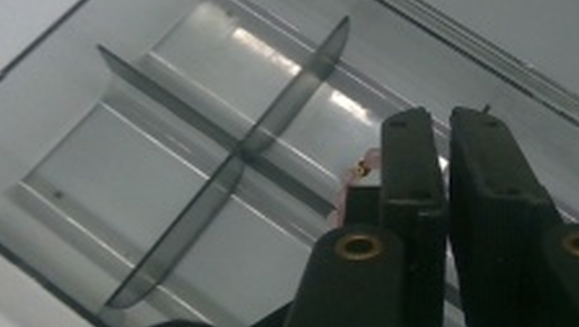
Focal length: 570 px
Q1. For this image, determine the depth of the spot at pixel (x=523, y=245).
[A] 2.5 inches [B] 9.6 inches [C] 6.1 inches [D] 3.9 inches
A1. [A] 2.5 inches

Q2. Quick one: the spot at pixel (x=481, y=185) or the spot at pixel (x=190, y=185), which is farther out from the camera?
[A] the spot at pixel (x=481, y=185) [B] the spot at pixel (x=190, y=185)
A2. [B] the spot at pixel (x=190, y=185)

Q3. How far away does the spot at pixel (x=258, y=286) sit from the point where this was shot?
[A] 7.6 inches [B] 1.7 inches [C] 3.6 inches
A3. [A] 7.6 inches

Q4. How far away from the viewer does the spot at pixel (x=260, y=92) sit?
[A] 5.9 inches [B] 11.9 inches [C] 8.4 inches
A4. [C] 8.4 inches

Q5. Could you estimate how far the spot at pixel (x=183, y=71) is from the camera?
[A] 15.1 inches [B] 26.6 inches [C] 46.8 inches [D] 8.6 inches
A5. [D] 8.6 inches

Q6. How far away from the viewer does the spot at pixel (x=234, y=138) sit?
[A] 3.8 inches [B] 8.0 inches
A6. [B] 8.0 inches

